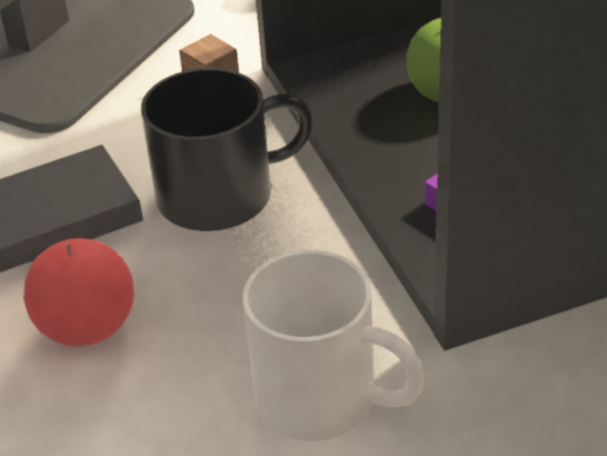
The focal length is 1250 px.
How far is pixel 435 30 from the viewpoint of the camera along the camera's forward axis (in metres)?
0.948

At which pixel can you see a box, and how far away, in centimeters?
(49, 207), 90.2 centimeters

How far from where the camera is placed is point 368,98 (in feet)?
3.251

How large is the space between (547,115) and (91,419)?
333 mm

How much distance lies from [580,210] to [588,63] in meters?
0.111

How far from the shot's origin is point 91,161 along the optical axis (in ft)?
3.082

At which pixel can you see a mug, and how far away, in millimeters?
[322, 367], 715 millimeters

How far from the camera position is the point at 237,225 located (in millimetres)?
907

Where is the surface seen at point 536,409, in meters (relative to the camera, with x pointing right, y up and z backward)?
(0.142, -0.111, -0.766)

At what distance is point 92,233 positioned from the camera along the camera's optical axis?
2.956 ft

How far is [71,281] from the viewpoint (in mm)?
784

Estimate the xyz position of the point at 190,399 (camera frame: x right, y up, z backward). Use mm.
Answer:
(-71, -108, -786)

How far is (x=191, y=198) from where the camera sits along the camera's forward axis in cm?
88.6

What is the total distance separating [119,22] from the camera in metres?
1.105
